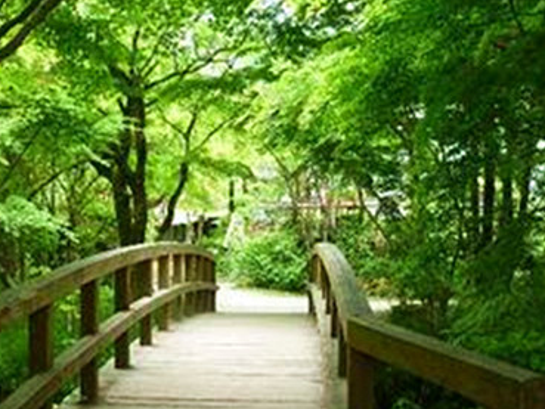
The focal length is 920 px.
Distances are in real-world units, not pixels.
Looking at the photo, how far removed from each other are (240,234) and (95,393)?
2062cm

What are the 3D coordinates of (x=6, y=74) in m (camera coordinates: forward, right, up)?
(9.19, -2.67, 1.31)

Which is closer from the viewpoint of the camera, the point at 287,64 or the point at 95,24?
the point at 95,24

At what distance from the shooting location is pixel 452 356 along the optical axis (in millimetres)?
2609

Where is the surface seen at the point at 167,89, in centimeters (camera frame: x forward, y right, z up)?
(1200, -137, 151)

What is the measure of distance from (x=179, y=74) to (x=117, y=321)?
256 inches

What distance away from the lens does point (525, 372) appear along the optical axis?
89.9 inches

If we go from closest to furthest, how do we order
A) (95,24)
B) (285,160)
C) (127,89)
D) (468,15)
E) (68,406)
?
(468,15) → (68,406) → (95,24) → (127,89) → (285,160)

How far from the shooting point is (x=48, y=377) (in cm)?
443

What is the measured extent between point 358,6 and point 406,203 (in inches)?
115

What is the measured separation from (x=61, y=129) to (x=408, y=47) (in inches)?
166

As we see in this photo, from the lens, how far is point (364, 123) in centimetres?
820

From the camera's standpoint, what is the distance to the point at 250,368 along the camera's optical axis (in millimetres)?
6972

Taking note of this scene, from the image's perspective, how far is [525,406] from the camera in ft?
7.28

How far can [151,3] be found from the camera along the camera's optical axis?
10258 millimetres

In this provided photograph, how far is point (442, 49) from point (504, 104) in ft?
1.43

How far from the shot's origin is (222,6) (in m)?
10.2

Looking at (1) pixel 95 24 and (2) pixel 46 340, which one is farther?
(1) pixel 95 24

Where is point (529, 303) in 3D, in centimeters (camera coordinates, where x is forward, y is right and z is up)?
(455, 128, -49)

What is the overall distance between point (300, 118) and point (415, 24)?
5844 mm

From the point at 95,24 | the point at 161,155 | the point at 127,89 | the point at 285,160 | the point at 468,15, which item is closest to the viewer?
the point at 468,15

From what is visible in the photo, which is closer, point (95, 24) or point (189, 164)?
point (95, 24)

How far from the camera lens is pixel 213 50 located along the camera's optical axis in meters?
12.4
